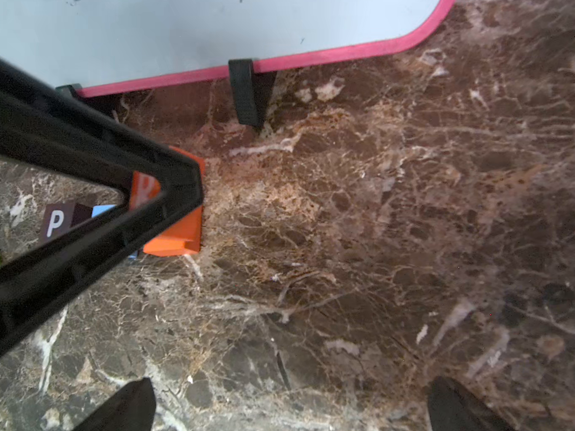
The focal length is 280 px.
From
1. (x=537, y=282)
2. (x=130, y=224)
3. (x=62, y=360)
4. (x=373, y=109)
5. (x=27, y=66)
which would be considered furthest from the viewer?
(x=27, y=66)

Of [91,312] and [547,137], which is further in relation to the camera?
[91,312]

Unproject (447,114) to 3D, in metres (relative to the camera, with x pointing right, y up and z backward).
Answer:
(0.080, 0.047, -0.146)

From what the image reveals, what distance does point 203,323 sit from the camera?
0.157m

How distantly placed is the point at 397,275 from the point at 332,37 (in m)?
0.114

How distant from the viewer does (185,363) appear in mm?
155

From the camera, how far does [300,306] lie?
0.143m

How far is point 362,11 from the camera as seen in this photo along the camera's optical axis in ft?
0.453

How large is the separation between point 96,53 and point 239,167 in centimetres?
11.4

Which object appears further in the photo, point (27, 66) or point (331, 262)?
point (27, 66)

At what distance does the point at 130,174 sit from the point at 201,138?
0.276ft

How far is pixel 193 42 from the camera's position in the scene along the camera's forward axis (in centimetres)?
16.6

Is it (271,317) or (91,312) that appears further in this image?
(91,312)

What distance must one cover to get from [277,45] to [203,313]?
143mm

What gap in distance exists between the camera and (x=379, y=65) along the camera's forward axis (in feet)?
0.541

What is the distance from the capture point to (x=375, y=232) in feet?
0.463

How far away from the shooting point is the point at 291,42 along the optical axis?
0.503 feet

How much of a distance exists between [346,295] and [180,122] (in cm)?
15.7

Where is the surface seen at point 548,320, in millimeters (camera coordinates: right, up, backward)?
(104, -39, -111)

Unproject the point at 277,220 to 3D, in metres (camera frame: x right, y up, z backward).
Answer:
(-0.006, -0.003, -0.159)

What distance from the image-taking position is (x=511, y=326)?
0.374ft

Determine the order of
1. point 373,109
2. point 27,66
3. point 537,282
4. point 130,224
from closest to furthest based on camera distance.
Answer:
point 130,224 < point 537,282 < point 373,109 < point 27,66
